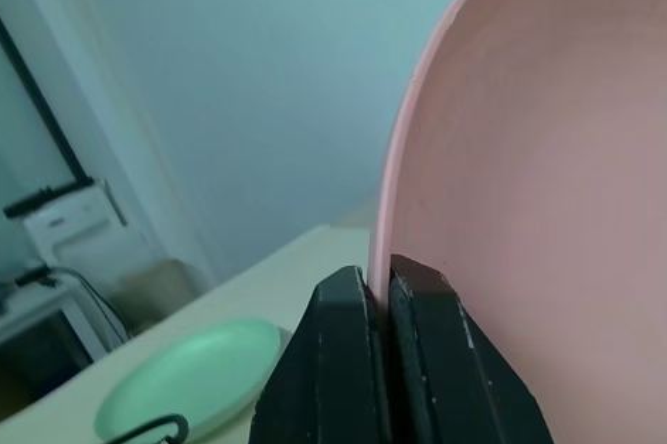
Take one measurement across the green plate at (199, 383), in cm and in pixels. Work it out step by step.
Actual size ≈ 19.4 cm
Edge pixels: (100, 436), (279, 342)
Apparent size = √((279 - 100)² + (436 - 342)²) = 202 px
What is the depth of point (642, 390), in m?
0.120
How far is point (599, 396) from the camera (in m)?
0.116
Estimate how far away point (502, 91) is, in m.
0.120
